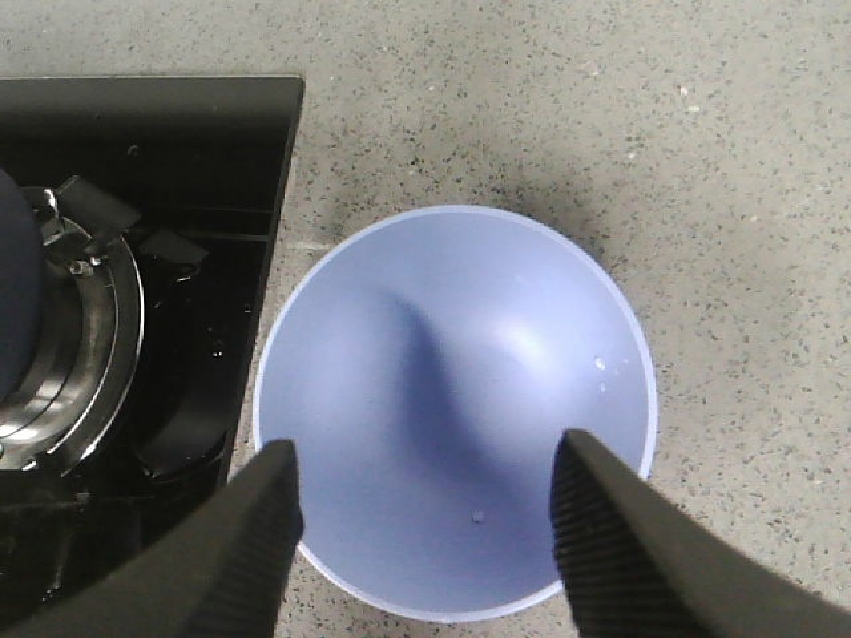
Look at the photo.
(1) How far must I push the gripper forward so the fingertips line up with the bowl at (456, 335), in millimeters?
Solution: 179
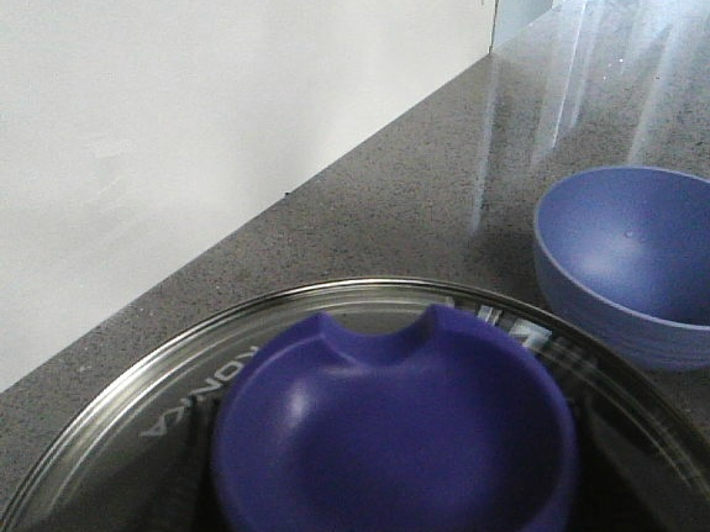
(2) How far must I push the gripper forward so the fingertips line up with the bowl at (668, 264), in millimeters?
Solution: 277
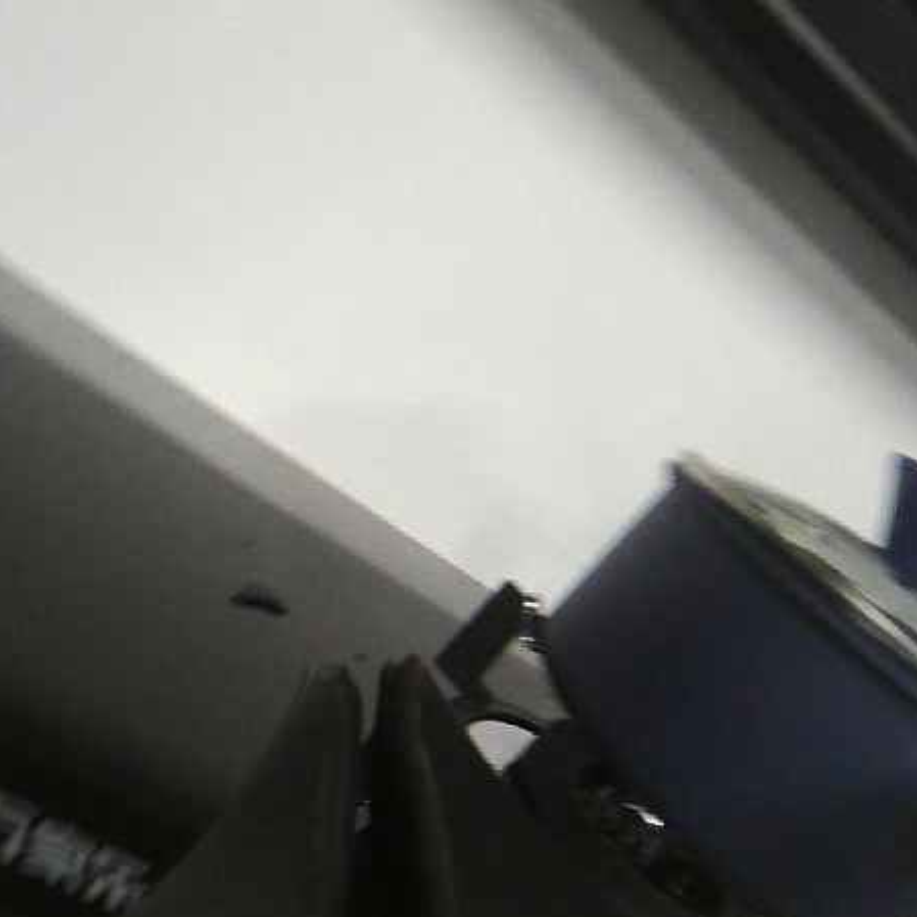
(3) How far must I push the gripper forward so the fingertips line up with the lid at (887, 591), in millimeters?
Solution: 182
